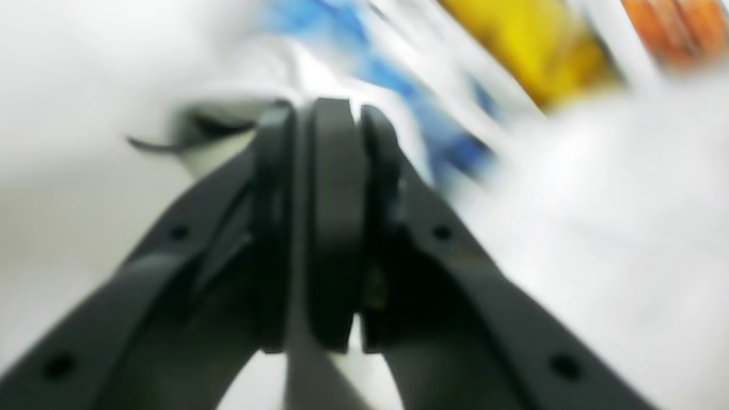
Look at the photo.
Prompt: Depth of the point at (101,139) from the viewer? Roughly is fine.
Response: Roughly 26 centimetres

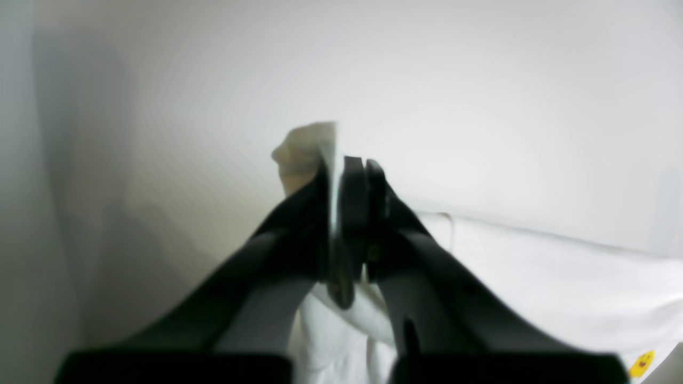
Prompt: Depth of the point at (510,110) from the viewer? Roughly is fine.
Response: Roughly 35 centimetres

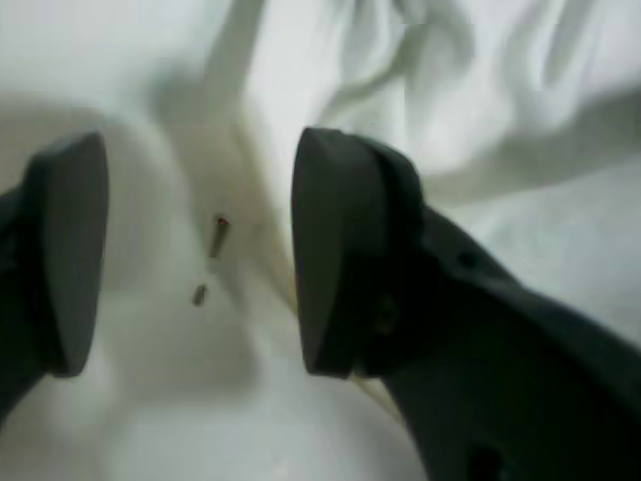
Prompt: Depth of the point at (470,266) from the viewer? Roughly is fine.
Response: Roughly 9 centimetres

